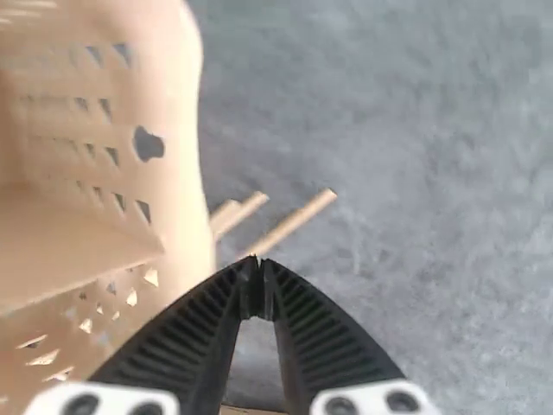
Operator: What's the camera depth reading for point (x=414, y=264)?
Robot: 9.0 in
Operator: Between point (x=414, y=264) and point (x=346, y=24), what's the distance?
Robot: 5.3 in
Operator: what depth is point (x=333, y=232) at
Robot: 8.8 in
